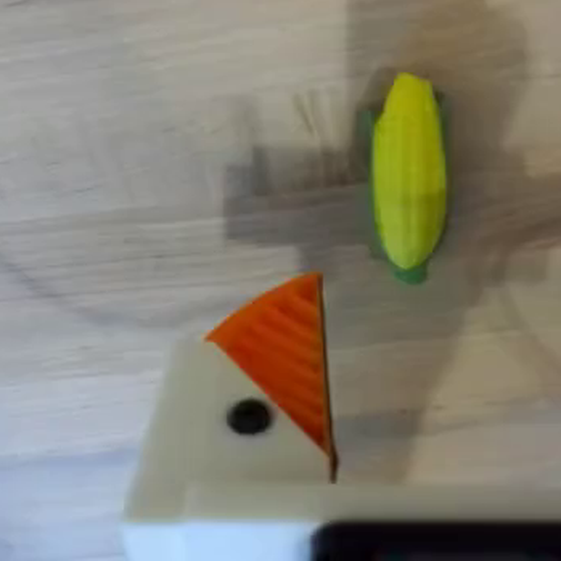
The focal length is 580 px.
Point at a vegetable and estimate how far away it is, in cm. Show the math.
Position in the image: (409, 172)
Edge pixels: (408, 73), (408, 282)
Apparent size = 282 − 73 = 209 px
Real size ≈ 9.3 cm
Distance from the camera = focal length × real size / apparent size = 580 × 9.3 / 209 = 25.8 cm
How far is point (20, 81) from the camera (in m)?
0.254
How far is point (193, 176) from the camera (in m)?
0.276
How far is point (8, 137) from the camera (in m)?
0.264
